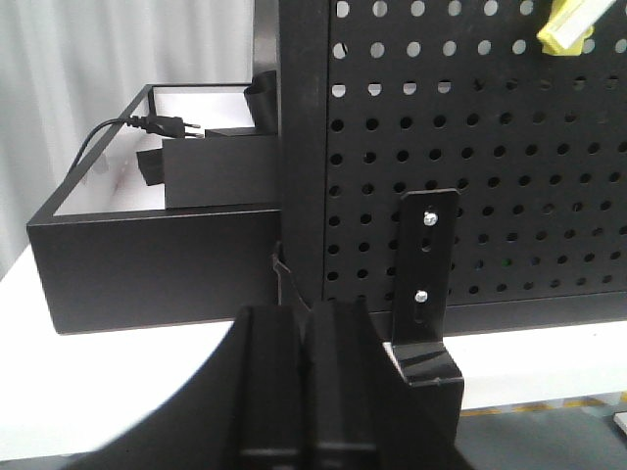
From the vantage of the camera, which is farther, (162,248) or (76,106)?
(76,106)

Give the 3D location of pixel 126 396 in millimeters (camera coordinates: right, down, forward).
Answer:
(-87, 92, 245)

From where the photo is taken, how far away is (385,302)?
26.0 centimetres

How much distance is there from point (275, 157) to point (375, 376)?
202mm

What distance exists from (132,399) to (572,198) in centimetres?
24.4

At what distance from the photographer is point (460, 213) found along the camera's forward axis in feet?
0.804

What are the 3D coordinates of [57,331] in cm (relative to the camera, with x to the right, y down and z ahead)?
(-13.8, 6.7, 27.8)

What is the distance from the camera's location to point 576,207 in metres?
0.253

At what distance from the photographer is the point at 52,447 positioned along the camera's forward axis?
23.6 cm

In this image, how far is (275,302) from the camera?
289 millimetres

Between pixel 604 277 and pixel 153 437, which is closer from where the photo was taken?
pixel 153 437

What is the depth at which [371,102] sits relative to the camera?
21.2 cm

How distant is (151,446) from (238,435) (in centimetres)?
1.2

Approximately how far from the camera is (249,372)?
0.277 feet

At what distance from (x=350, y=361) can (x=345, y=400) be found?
11mm

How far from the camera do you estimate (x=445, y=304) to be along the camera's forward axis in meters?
0.262

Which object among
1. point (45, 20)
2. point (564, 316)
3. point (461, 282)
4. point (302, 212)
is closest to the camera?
point (302, 212)

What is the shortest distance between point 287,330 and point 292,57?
134 millimetres

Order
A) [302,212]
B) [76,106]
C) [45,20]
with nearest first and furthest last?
[302,212] < [45,20] < [76,106]

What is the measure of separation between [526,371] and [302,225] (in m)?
0.148

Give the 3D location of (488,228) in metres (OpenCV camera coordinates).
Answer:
(0.097, 0.007, 0.249)

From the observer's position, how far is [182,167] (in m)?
0.269
